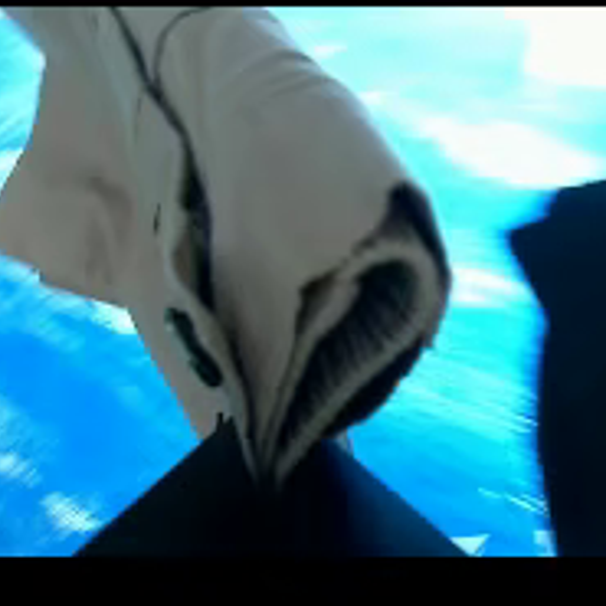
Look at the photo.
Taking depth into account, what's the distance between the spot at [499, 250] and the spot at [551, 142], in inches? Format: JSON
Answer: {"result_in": 2.4}
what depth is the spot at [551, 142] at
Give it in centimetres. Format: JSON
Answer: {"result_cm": 41.1}
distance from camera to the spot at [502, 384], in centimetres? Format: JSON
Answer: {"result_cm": 42.9}
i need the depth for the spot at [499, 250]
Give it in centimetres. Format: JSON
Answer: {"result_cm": 42.2}
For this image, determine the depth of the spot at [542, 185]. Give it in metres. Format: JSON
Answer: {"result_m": 0.414}
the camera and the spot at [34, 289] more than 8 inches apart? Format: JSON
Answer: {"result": true}
